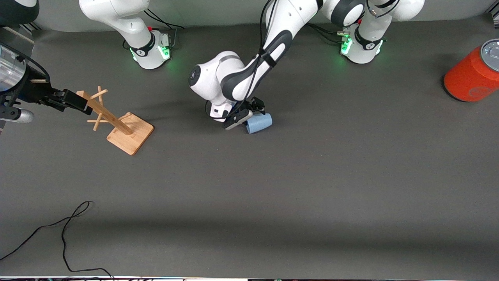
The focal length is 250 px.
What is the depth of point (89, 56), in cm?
131.4
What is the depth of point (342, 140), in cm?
109.3
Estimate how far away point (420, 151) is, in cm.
106.2
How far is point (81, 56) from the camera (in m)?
1.319
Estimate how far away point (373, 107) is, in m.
1.144
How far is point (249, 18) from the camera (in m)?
1.315
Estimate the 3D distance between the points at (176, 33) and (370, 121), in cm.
105.4
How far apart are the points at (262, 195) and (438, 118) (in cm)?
83.8
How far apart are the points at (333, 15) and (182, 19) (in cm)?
87.4
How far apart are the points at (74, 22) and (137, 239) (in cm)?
117.2
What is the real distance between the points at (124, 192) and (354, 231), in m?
0.928
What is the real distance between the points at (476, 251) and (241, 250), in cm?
85.4
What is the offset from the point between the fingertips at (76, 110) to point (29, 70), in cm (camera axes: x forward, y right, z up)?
-14.8, 0.1, 6.7
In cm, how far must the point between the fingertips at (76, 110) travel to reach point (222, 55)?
43.4
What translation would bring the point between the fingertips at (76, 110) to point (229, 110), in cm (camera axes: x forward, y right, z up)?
19.0, 40.0, 2.3
